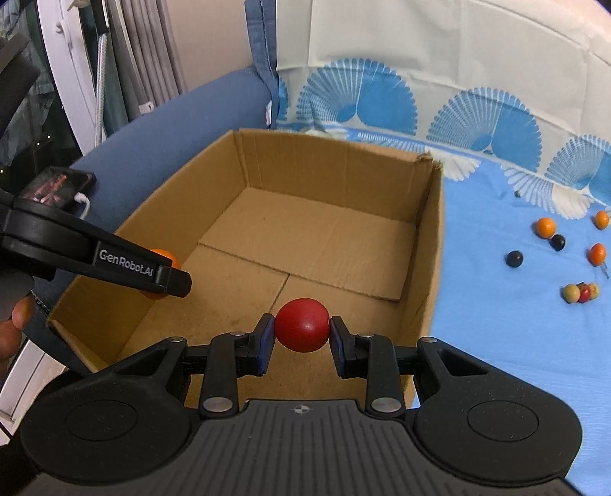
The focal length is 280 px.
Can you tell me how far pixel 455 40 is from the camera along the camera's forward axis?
1.238 feet

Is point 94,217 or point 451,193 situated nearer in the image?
point 94,217

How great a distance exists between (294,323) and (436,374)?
7.6 centimetres

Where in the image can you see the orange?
(165, 253)

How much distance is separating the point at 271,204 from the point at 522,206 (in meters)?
0.439

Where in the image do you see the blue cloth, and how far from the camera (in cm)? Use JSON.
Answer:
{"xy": [496, 343], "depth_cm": 25.7}

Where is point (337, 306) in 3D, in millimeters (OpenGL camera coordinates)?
(35, -52, -289)

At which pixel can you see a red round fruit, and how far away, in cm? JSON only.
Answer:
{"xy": [301, 324], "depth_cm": 13.0}

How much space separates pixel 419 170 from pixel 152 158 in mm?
339

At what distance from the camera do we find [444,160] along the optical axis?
47.8 centimetres

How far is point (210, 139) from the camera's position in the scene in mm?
417

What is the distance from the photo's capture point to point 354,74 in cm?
49.4

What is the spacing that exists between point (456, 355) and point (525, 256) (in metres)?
0.380

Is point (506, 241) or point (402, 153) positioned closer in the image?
point (402, 153)

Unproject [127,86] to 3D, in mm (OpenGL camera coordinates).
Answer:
(-500, 482, -595)

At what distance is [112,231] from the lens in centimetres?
27.9

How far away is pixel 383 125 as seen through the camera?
54.5 cm

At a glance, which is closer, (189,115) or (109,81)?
(189,115)

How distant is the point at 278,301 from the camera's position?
0.979ft

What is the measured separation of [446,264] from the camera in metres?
0.342
